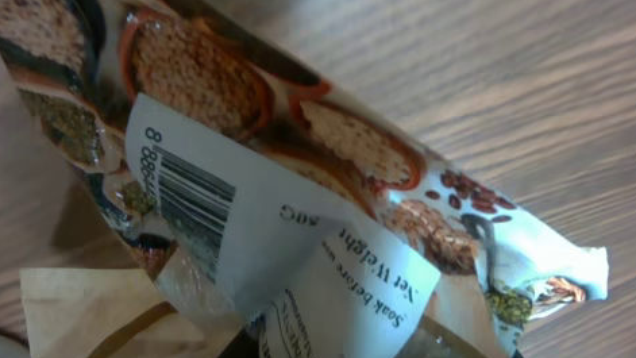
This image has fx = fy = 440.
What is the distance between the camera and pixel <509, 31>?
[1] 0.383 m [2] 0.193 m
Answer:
[2] 0.193 m
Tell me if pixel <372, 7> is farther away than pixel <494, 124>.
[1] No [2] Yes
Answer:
[1] No
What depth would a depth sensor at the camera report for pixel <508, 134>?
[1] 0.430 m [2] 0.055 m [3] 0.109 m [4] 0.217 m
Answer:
[4] 0.217 m
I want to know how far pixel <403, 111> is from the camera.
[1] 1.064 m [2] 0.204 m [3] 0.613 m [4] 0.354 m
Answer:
[2] 0.204 m
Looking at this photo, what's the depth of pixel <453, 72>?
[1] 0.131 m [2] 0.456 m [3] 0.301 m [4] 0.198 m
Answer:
[4] 0.198 m
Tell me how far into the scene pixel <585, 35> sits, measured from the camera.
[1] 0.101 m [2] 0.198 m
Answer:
[2] 0.198 m
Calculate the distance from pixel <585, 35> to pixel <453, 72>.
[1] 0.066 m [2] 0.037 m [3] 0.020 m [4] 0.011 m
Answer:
[1] 0.066 m
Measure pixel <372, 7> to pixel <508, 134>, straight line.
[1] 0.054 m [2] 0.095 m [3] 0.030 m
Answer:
[2] 0.095 m
